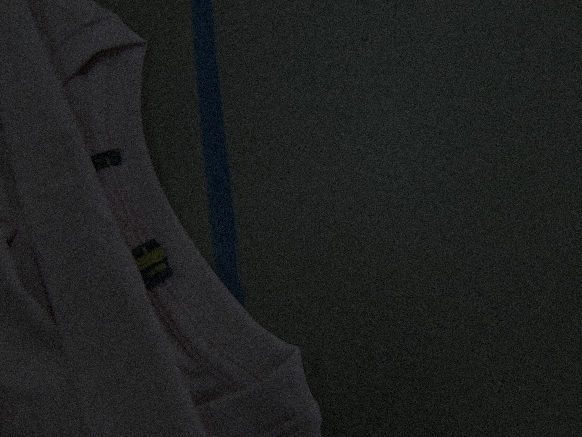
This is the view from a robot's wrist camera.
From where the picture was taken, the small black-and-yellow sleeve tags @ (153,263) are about 18.6 centimetres away.
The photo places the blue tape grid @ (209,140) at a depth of 20.4 centimetres.
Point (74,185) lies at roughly 19.3 centimetres from the camera.
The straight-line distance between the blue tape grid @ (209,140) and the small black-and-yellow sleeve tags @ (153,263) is 5.8 centimetres.
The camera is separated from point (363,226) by 19.3 centimetres.
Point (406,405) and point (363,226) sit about 6.8 centimetres from each other.
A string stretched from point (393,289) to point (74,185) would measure 13.4 centimetres.
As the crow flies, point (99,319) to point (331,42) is 15.6 centimetres.
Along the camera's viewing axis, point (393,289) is 18.4 centimetres out.
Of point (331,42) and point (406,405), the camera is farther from point (331,42).
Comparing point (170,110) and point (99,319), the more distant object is point (170,110).
